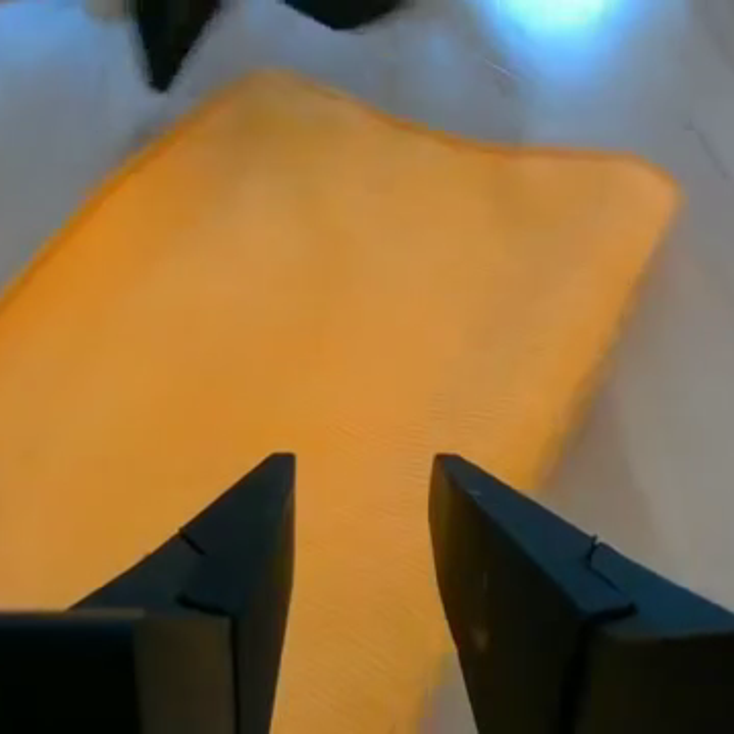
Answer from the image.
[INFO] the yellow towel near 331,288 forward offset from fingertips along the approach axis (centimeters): 13.3
